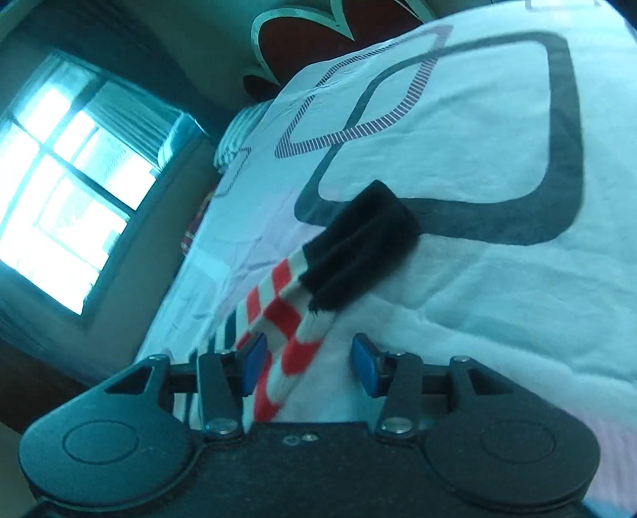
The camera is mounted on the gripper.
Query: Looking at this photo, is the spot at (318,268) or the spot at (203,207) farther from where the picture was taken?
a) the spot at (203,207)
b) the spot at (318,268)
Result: a)
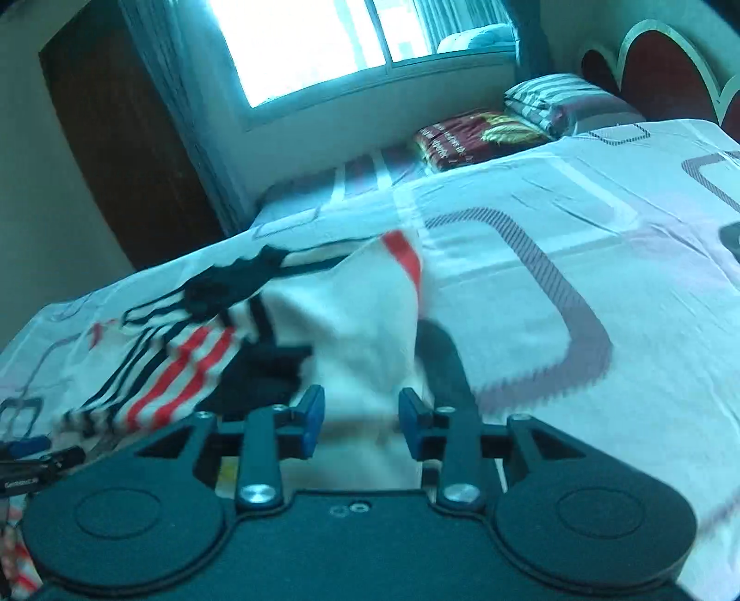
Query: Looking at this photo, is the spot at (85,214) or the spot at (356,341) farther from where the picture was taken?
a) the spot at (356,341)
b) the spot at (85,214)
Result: b)
